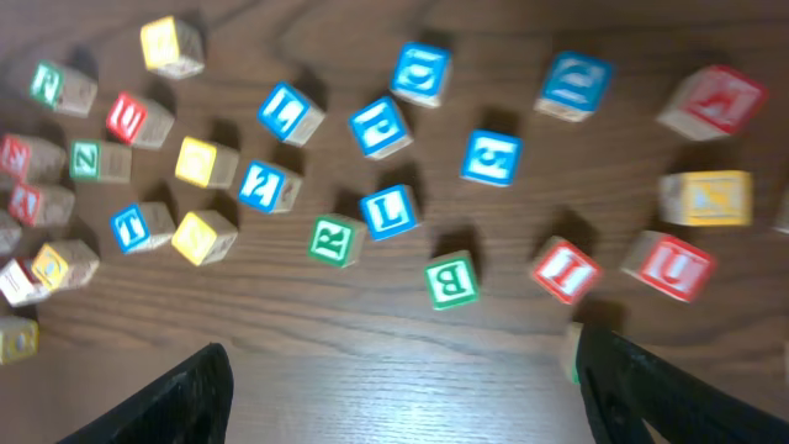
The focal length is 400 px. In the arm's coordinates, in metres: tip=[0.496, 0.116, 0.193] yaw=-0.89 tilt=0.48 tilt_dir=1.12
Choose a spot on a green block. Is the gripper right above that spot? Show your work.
Green block: pixel (450, 278)
Going straight down, the gripper lands at: (447, 274)
Error right in the picture ≈ 0.002 m
Error up in the picture ≈ -0.001 m
Picture right, in the arm's axes = (cos(yaw), sin(yaw)) = (cos(-0.89), sin(-0.89)) = (0.629, -0.777)
Picture up, in the arm's axes = (-sin(yaw), cos(yaw)) = (0.777, 0.629)
Move = error right × picture right + error up × picture up = 0.002 × (0.629, -0.777) + (-0.001) × (0.777, 0.629) = (0.000, -0.002) m
New position = tip + move = (0.496, 0.116) + (0.000, -0.002) = (0.496, 0.114) m
Distance to move = √(0.000² + (-0.002)²) = 0.002 m
Lined up (within 0.02 m)? 0.002 < 0.02, so yes
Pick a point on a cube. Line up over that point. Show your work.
Cube: pixel (379, 128)
Going straight down, the gripper lands at: (447, 274)
Error right in the picture ≈ -0.045 m
Error up in the picture ≈ 0.095 m
Picture right, in the arm's axes = (cos(yaw), sin(yaw)) = (cos(-0.89), sin(-0.89)) = (0.629, -0.777)
Picture up, in the arm's axes = (-sin(yaw), cos(yaw)) = (0.777, 0.629)
Move = error right × picture right + error up × picture up = -0.045 × (0.629, -0.777) + 0.095 × (0.777, 0.629) = (0.046, 0.095) m
New position = tip + move = (0.496, 0.116) + (0.046, 0.095) = (0.542, 0.211) m
Distance to move = √(0.046² + 0.095²) = 0.106 m
Lined up to begin with (within 0.02 m)? 0.106 ≥ 0.02, so no
